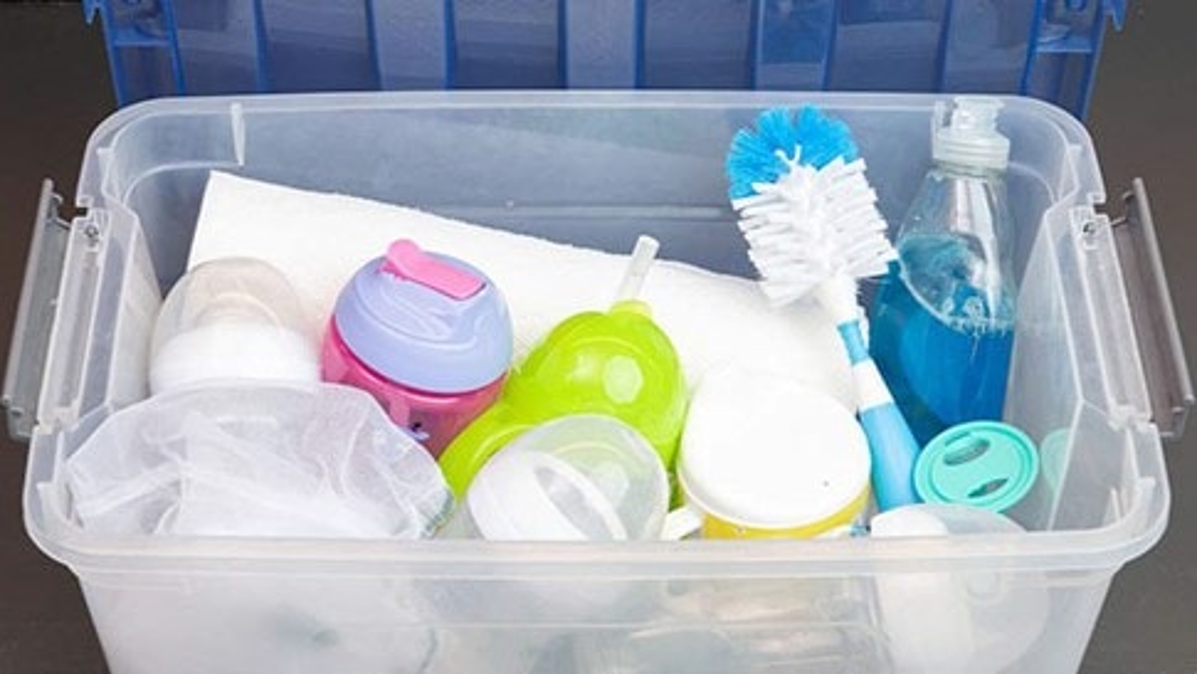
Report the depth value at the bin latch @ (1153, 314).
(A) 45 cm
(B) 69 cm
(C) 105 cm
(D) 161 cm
C
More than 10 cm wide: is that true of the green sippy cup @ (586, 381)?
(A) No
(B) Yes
A
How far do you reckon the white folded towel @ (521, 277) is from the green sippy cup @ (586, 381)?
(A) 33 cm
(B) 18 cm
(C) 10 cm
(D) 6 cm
C
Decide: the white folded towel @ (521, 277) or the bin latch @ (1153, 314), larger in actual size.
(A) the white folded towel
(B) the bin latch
A
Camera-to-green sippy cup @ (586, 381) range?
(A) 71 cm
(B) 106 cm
B
